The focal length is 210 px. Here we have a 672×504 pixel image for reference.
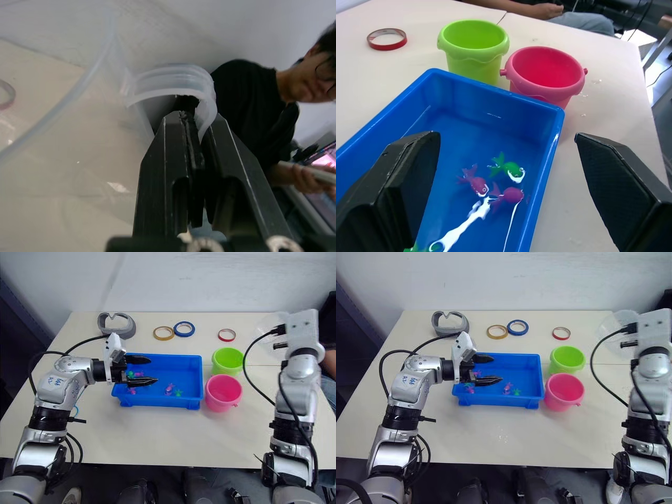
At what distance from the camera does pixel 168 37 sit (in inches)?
24.28

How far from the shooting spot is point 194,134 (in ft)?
0.226

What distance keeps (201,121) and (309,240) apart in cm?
4.6

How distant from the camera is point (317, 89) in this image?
63.6 centimetres

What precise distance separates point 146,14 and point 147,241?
57.7 centimetres

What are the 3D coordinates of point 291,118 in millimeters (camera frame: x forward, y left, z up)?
(834, -505, 21)

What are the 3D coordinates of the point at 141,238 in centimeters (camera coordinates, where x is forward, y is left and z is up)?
(5.6, 0.7, -3.2)

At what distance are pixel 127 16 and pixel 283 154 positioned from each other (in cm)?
80.0

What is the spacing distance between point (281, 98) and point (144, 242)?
2.788ft

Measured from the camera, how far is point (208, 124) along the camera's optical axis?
0.229 ft

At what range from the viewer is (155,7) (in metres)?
0.537

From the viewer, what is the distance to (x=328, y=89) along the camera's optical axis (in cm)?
60.9

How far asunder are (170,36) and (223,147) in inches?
24.36

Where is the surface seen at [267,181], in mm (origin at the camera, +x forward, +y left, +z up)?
(61, -29, -17)

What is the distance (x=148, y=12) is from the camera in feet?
1.754

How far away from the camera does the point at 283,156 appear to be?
34.38 inches

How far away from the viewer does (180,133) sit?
6.7 centimetres
